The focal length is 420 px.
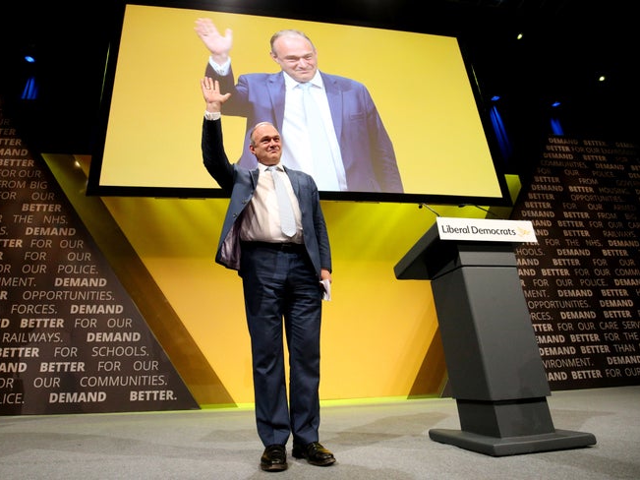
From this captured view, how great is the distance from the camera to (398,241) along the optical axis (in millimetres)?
4028

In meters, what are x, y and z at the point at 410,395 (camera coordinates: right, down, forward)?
(0.78, 1.34, 3.66)

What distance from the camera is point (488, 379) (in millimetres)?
1440

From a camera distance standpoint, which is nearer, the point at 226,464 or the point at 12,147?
the point at 226,464

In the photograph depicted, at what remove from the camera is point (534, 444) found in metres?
1.37

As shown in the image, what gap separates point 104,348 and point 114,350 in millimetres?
75

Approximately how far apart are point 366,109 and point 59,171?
272 cm

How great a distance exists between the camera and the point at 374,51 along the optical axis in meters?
3.99

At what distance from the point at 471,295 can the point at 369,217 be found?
250 centimetres

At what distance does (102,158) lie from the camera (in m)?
3.15

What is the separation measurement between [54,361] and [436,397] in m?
3.05

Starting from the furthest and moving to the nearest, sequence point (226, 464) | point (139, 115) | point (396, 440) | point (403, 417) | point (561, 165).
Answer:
point (561, 165) → point (139, 115) → point (403, 417) → point (396, 440) → point (226, 464)

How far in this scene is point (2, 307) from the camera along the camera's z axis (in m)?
3.22

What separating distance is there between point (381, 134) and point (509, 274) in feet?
7.50

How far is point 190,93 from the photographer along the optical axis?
11.4 ft

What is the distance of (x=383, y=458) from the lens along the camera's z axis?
140cm

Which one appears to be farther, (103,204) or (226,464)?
(103,204)

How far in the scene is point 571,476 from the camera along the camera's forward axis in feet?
3.69

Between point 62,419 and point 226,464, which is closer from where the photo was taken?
point 226,464

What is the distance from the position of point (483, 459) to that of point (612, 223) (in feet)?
13.7

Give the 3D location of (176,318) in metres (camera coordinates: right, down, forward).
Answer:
(-1.19, 0.65, 3.48)

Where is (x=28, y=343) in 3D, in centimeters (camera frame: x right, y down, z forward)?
(-220, 78, 314)

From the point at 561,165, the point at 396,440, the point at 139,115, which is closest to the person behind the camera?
the point at 396,440
